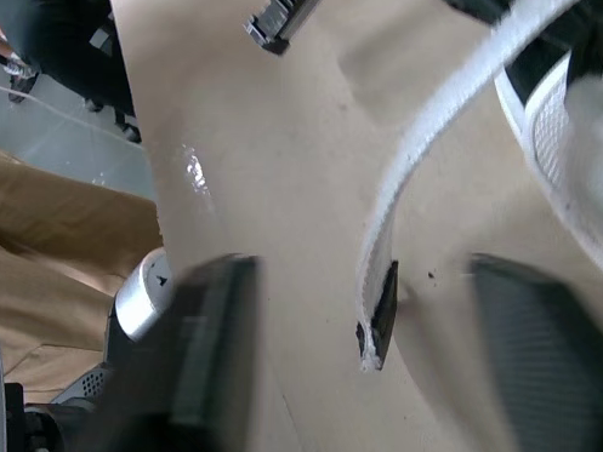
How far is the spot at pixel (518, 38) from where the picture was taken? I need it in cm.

Roughly 7.2 cm.

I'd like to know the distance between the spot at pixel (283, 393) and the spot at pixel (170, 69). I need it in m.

Roughly 0.162 m.

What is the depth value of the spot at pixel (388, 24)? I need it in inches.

Roughly 6.5 in.

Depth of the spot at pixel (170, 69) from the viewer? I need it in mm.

Roughly 224 mm.

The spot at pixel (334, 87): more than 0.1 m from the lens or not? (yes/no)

Yes.

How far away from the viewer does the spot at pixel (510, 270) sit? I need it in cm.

Roughly 9.0 cm.

